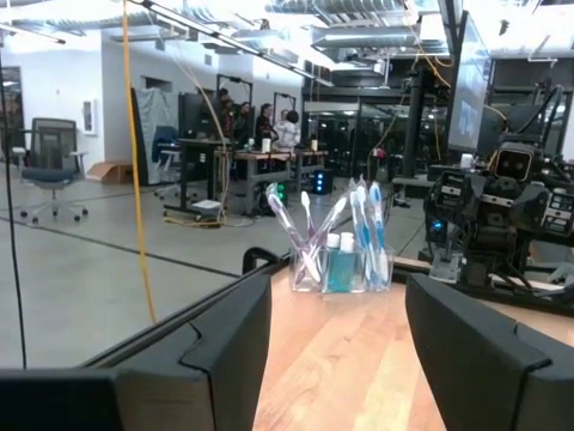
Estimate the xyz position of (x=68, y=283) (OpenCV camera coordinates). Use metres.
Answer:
(-1.482, 0.459, 2.663)

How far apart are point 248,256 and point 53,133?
15.894 feet

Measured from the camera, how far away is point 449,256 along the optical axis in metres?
0.838

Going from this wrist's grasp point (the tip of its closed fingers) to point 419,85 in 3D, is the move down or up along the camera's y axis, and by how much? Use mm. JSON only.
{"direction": "up", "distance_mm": 504}

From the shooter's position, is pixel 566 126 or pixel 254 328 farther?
pixel 566 126

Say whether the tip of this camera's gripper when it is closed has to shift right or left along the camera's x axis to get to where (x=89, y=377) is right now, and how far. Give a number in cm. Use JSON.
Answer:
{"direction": "left", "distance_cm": 3.2}

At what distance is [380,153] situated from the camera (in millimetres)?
5450

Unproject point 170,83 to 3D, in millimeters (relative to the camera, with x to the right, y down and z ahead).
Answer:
(-1796, -2039, 6043)

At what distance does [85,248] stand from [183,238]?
2.893 ft

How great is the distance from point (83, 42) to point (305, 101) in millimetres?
3476

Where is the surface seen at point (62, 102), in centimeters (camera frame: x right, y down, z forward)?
(-343.8, -173.4, 603.7)

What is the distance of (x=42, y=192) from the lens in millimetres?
5074

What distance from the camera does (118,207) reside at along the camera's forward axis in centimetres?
510.1

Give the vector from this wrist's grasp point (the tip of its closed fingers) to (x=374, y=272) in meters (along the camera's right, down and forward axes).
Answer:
(0.145, 0.083, 0.586)

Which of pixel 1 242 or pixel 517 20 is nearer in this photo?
pixel 1 242

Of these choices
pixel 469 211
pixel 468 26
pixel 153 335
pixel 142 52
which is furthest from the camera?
pixel 142 52

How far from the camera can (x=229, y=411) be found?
0.067 metres

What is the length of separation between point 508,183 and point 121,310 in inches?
90.28

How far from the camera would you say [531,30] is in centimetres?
497.4

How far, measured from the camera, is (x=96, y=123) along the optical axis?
6.124m

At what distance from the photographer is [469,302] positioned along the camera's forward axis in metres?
0.083

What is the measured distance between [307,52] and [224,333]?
20.136 ft

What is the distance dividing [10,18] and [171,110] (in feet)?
8.100

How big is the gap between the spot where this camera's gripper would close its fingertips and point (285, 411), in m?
0.320

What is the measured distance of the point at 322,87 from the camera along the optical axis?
578.7cm

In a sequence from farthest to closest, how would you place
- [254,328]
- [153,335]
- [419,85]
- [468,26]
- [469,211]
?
[419,85] → [468,26] → [469,211] → [153,335] → [254,328]

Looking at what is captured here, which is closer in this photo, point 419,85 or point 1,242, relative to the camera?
point 419,85
